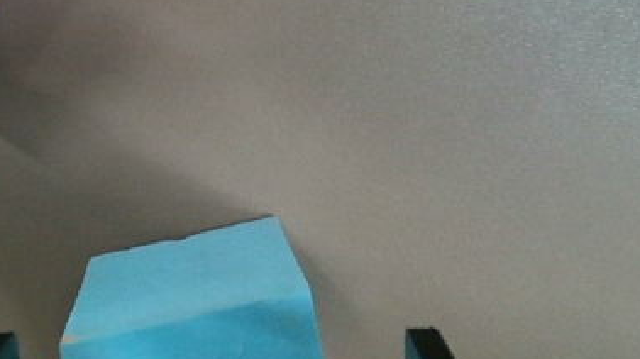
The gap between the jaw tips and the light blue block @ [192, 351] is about 1cm.
